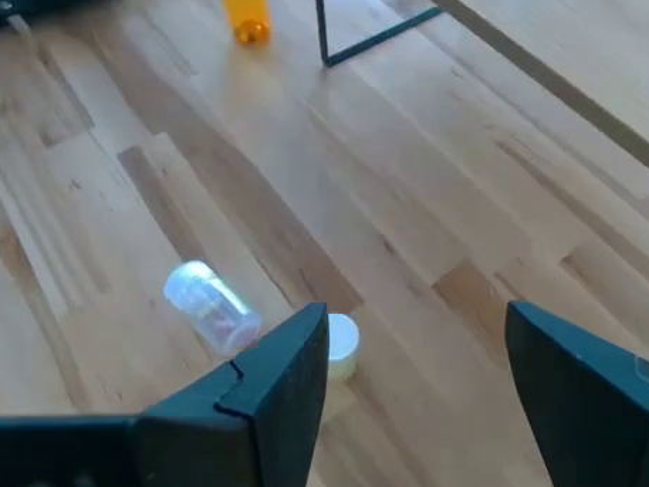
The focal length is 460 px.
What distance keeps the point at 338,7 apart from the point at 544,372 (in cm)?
49.2

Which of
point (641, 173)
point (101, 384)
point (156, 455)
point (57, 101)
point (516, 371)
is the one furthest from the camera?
point (57, 101)

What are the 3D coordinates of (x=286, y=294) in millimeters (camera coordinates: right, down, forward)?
(-26, 36, 332)

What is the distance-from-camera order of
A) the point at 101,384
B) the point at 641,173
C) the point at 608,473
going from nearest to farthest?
the point at 608,473 < the point at 101,384 < the point at 641,173

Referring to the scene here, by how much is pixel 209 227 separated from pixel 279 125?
113 millimetres

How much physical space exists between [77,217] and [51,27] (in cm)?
24.2

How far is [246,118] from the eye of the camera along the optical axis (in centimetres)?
41.7

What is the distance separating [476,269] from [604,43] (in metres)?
0.166

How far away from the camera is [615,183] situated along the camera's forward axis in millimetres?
359

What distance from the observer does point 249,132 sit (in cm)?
40.9

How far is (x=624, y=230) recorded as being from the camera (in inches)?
13.28

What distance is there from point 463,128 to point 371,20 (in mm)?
170

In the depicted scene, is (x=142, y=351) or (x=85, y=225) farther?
(x=85, y=225)

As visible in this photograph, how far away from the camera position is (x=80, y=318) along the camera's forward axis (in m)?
0.335

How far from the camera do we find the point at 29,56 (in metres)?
0.472

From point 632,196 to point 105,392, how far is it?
1.364 feet

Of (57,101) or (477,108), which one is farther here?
(57,101)

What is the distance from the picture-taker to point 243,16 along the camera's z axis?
1.482 feet

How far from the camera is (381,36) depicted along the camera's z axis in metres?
0.462

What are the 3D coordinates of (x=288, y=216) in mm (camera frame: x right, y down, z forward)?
(-26, -21, 363)

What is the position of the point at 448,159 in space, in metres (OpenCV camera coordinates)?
(0.105, -0.071, 0.381)

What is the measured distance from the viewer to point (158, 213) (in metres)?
0.373

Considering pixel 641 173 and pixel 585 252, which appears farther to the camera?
pixel 641 173
